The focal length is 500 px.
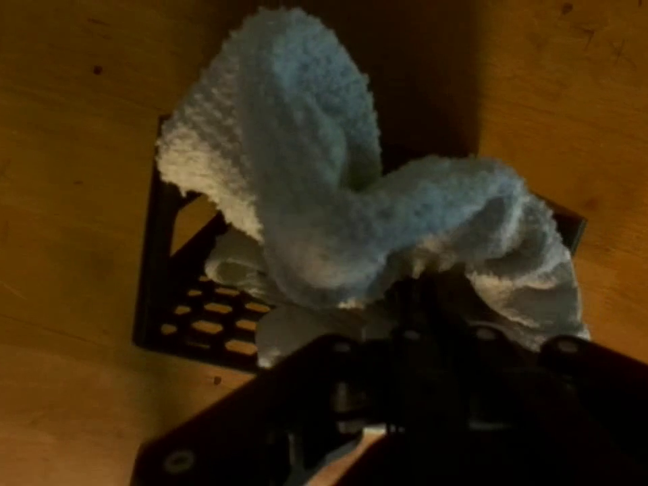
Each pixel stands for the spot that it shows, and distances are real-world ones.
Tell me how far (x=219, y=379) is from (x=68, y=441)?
0.391ft

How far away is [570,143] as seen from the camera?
274 millimetres

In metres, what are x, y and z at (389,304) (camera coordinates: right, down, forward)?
(0.020, 0.019, 0.152)

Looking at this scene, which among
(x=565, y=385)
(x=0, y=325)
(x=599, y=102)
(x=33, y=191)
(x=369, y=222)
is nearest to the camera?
(x=565, y=385)

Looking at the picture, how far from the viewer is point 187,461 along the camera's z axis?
84 millimetres

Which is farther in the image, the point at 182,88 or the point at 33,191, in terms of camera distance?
the point at 33,191

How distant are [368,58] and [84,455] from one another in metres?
0.323

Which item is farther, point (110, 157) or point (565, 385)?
point (110, 157)

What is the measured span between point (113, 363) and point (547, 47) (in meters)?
0.320

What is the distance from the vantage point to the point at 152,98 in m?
0.276

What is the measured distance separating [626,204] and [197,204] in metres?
0.249

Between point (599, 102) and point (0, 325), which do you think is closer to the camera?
point (599, 102)

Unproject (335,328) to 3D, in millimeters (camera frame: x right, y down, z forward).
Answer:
(4, 26, 151)

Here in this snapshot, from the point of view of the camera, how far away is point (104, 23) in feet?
0.871

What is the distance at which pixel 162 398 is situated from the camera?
1.089 feet

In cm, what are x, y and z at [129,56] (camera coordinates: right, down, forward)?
(-10.5, -10.1, 27.0)

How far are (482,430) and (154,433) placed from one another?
300mm

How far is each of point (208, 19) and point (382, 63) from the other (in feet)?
0.311

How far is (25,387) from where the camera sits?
1.093 ft

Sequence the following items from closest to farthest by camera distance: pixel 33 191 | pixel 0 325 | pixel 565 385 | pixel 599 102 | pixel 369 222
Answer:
pixel 565 385
pixel 369 222
pixel 599 102
pixel 33 191
pixel 0 325

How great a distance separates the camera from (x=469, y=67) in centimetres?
26.4

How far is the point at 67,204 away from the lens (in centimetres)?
29.6

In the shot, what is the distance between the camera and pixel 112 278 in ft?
1.012
